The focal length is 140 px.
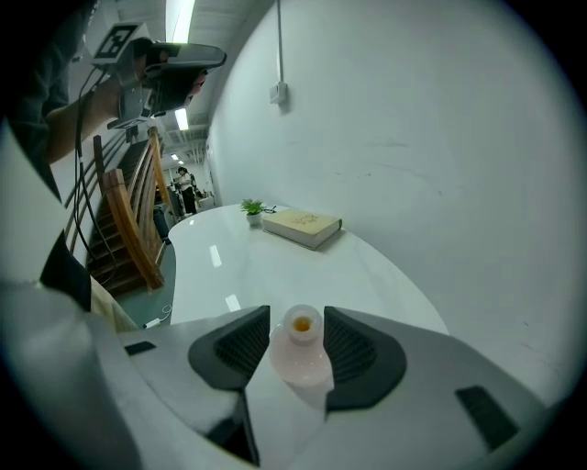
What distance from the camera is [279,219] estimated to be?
0.425 m

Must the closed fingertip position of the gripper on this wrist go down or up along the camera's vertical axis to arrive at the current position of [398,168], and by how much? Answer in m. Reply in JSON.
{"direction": "up", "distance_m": 0.219}

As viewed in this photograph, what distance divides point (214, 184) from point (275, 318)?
13.530 ft

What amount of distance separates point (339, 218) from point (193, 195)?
4691 mm

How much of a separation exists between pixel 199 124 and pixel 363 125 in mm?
4036

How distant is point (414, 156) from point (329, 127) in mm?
281

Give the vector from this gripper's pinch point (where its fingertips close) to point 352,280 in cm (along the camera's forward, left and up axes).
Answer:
(13.9, -11.8, -3.0)

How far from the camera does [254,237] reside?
44.1 centimetres

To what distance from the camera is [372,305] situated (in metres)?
0.192

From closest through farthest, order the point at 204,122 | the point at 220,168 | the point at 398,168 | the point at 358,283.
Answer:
the point at 358,283, the point at 398,168, the point at 220,168, the point at 204,122

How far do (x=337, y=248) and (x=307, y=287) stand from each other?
5.81 inches

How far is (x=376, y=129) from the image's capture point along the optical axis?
27.5 cm

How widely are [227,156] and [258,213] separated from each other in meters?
1.589

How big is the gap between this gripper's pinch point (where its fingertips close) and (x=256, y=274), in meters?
0.197

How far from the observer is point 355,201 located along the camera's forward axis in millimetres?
402

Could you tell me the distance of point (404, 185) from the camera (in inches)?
10.75

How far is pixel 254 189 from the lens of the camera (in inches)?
42.39

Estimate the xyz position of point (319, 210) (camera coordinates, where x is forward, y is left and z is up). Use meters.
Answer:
(0.545, -0.101, 0.105)

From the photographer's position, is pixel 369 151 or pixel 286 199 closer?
pixel 369 151

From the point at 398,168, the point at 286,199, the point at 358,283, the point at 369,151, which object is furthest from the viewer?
the point at 286,199

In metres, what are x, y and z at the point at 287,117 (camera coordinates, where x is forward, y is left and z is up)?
(0.512, 0.032, 0.543)

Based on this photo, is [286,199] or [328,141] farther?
[286,199]

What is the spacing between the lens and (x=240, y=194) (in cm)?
146.7

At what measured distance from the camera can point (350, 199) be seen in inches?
16.30

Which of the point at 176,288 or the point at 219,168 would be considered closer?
the point at 176,288

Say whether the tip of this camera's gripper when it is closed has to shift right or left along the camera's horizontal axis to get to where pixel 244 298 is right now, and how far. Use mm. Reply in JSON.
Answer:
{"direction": "left", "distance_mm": 83}

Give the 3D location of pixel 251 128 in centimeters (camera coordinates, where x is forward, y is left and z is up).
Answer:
(81.2, 30.3, 77.2)
